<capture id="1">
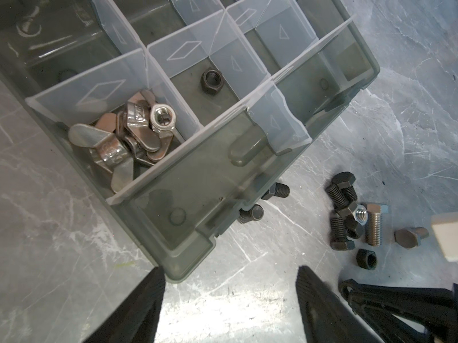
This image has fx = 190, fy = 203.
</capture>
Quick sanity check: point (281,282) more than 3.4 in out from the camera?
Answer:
Yes.
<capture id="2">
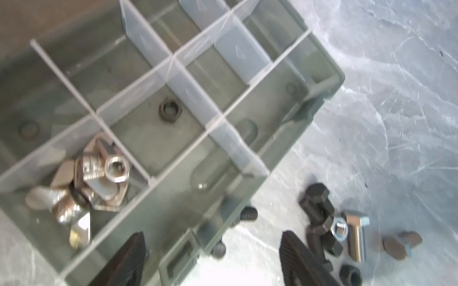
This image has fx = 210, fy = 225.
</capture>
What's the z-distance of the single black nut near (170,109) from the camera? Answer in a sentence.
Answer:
The z-distance from the camera to the single black nut near (170,109) is 8.4 in.
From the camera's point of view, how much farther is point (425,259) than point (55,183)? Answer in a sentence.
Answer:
The extra depth of point (425,259) over point (55,183) is 6.1 in.
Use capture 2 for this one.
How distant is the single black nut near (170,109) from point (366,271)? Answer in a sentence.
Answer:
In the real scene, point (366,271) and the single black nut near (170,109) are separated by 11.6 in, point to point.
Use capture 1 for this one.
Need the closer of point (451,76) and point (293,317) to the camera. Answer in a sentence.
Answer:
Of point (451,76) and point (293,317), the one in front from the camera's view is point (293,317).
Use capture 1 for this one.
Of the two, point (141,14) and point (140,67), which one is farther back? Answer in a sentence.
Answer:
Between point (141,14) and point (140,67), the more distant from the lens is point (141,14).
